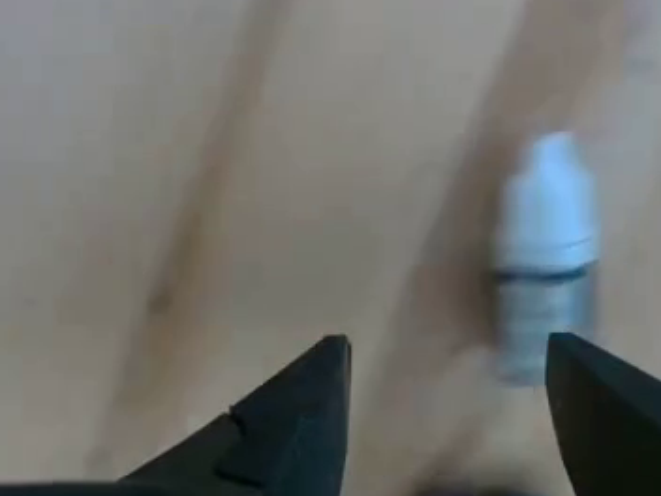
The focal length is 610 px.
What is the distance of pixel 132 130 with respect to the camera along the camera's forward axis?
4.29 inches

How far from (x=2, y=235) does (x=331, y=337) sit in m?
0.06

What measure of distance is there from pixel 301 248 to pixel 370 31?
4.3cm

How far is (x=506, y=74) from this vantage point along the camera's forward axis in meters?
0.12

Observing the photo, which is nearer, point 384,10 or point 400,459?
point 384,10

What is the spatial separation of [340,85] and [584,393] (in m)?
0.07

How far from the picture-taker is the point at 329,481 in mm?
87

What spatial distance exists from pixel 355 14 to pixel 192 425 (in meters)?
0.09

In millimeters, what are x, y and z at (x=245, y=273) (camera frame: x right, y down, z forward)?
(-16, 5, 118)

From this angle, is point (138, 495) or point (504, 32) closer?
point (138, 495)

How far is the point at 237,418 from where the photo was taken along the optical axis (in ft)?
0.24

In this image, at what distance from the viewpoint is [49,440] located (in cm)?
11.8

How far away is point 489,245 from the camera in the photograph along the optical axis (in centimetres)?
12.7

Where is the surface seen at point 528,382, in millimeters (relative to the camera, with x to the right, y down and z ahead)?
(45, 30, 134)

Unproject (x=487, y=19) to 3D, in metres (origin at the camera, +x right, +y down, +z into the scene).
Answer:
(0.031, -0.045, 0.117)

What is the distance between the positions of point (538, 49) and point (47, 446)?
0.12m

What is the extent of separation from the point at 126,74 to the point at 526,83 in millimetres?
76

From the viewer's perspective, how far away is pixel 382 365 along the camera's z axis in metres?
0.13

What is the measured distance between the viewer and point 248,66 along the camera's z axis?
0.11 meters

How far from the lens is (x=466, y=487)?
140mm

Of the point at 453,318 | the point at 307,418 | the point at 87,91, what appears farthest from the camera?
the point at 453,318

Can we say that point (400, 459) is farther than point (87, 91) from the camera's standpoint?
Yes

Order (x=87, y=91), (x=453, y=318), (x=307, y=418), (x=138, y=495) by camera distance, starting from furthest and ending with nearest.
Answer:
1. (x=453, y=318)
2. (x=87, y=91)
3. (x=307, y=418)
4. (x=138, y=495)
